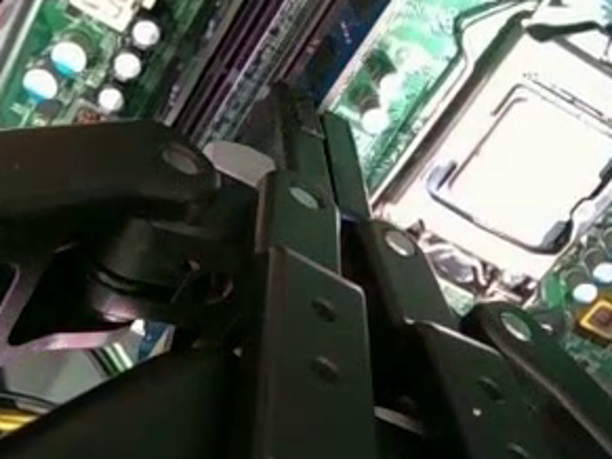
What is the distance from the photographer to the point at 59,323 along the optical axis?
0.365 feet

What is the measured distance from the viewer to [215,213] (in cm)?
11.8

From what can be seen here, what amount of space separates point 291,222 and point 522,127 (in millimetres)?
103

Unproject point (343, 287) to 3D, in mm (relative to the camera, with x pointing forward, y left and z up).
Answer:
(101, -4, -7)

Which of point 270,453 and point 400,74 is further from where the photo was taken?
point 400,74

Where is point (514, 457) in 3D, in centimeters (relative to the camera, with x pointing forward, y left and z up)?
(8.8, -2.1, -2.3)

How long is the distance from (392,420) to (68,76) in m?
0.127

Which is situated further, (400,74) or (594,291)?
(594,291)

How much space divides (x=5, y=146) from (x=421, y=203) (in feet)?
0.424

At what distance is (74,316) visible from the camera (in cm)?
11.2

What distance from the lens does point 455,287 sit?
0.733ft

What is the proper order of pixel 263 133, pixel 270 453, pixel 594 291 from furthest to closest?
pixel 594 291
pixel 263 133
pixel 270 453

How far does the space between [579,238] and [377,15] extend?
0.078 m

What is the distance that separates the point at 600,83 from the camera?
19.3 centimetres

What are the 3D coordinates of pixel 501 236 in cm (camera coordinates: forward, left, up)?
(21.3, -4.8, -0.2)

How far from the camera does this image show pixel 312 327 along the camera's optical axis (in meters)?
0.090

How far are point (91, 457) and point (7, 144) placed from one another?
4.3cm

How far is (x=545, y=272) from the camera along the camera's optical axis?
0.220m

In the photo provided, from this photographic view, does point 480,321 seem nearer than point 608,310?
Yes

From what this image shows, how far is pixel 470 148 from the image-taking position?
0.657ft

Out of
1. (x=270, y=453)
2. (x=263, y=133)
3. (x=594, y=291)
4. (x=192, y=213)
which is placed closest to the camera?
(x=270, y=453)

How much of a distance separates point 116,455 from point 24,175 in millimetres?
37

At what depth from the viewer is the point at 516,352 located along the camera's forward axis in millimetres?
117
